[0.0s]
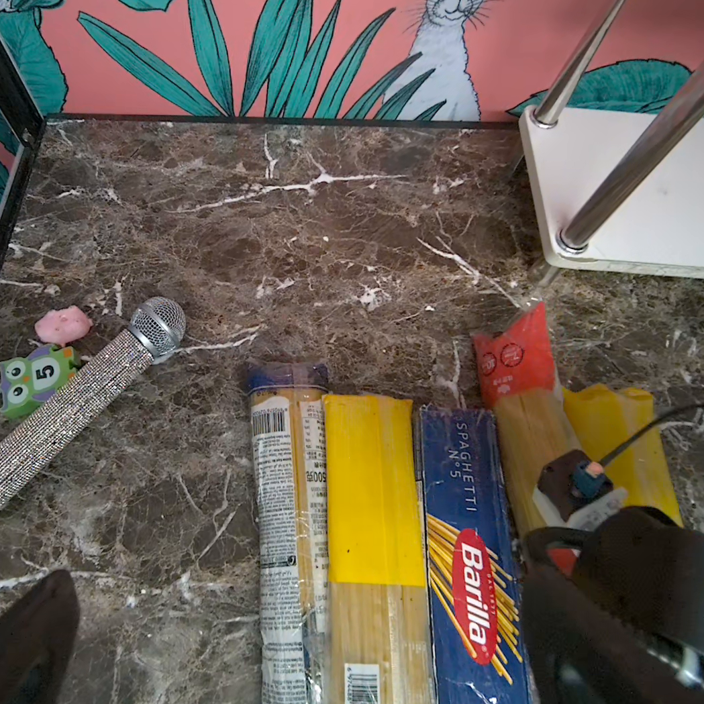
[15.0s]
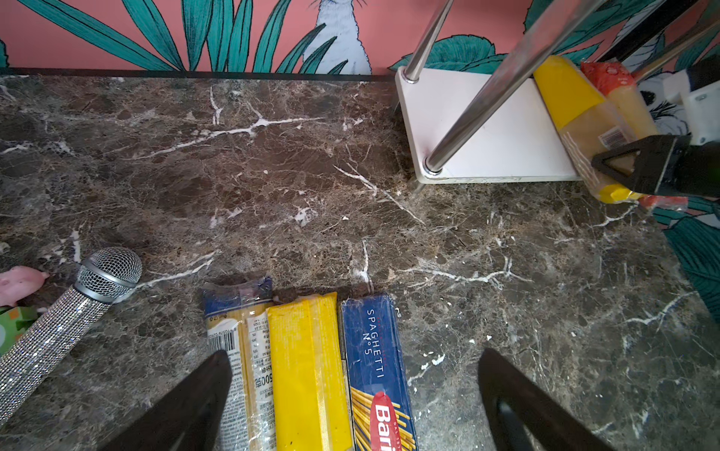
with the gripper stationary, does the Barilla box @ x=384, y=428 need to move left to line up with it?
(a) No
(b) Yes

b

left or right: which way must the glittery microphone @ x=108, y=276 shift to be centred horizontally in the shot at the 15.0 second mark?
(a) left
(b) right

b

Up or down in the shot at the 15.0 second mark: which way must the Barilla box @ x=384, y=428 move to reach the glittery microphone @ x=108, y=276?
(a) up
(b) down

a

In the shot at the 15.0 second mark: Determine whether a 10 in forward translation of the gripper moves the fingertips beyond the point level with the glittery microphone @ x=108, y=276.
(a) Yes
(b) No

a

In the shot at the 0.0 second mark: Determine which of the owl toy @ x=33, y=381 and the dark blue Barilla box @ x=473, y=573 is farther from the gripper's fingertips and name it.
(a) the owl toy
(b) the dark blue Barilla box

a

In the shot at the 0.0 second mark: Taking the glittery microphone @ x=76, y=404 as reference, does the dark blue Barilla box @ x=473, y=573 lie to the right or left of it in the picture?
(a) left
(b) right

b

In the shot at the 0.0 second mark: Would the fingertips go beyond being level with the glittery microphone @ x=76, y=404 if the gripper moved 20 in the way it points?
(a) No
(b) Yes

b

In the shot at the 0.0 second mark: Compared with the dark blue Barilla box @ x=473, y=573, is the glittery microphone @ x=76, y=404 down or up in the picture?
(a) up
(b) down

a

